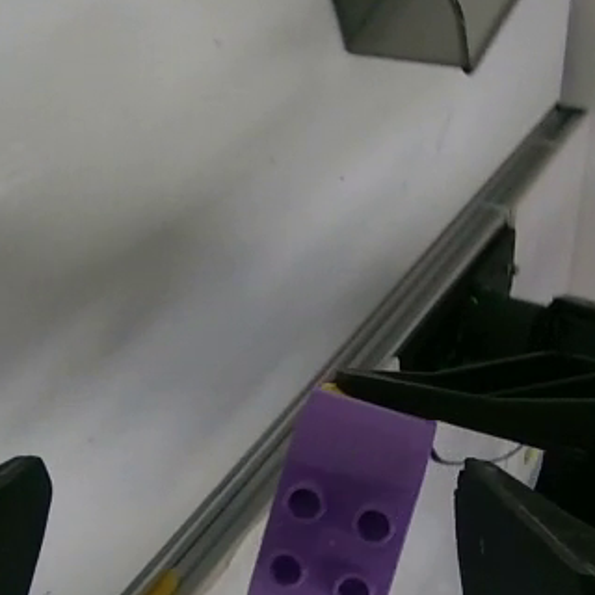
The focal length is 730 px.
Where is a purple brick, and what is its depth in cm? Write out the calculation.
Position in the image: (356, 465)
Edges: (271, 504), (401, 543)
Size in the image = √((401 - 271)² + (543 - 504)²) = 136 px
Physical size ≈ 3.1 cm
Distance = focal length · physical size / size in the image = 730 · 3.1 / 136 = 16.6 cm
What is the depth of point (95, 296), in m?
0.268
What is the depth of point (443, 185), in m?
0.490
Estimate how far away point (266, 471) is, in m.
0.407
